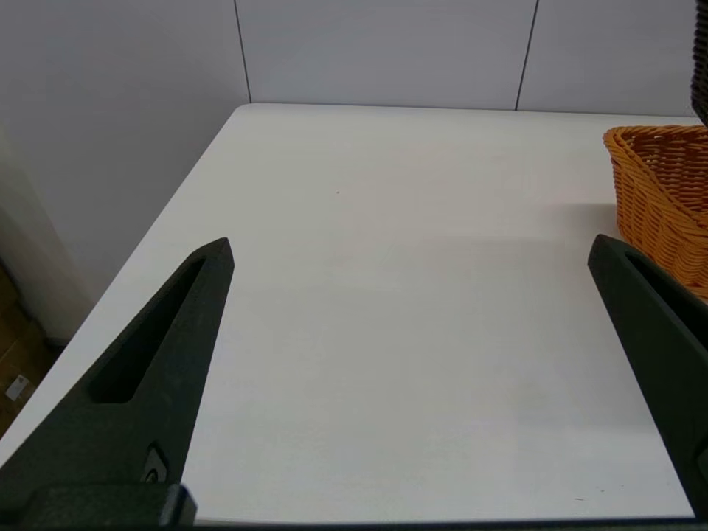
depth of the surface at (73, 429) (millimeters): 71
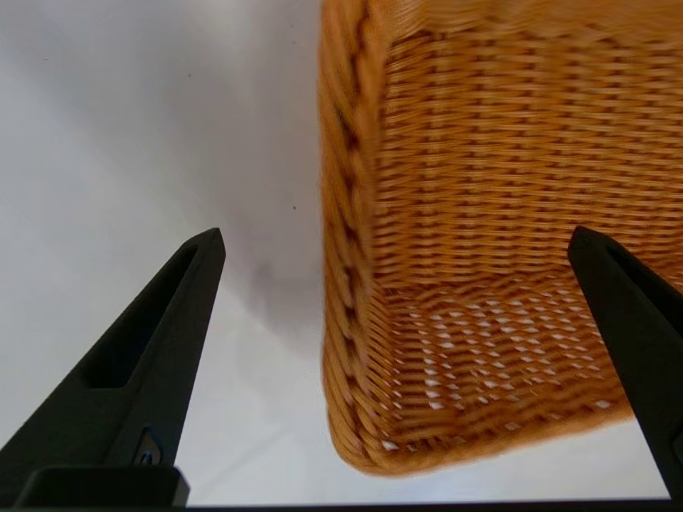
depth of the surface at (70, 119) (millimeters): 176
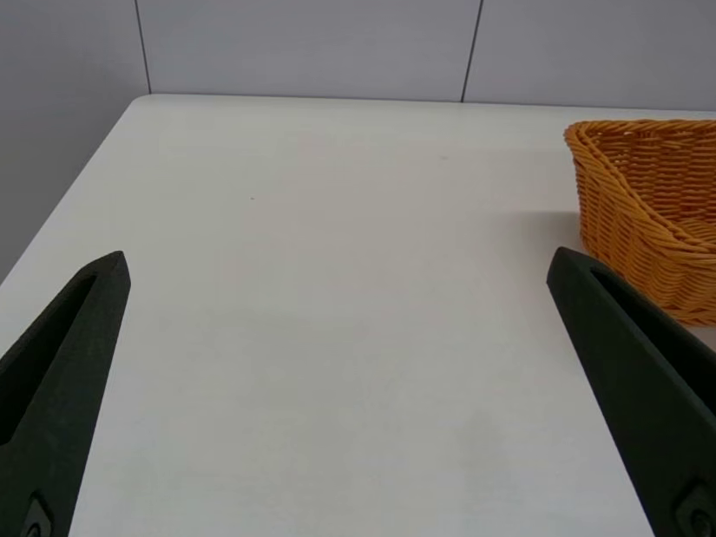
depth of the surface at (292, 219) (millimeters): 496
